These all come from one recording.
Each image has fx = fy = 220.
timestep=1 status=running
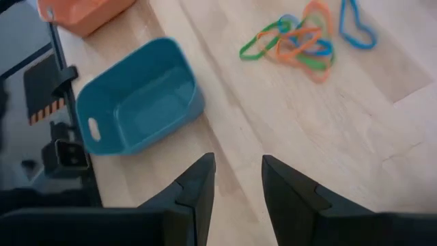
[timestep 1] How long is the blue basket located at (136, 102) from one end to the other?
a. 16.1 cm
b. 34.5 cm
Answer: a
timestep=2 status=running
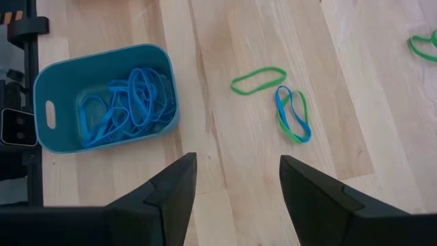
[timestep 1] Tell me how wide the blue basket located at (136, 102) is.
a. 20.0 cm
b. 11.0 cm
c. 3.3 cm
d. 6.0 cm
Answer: b
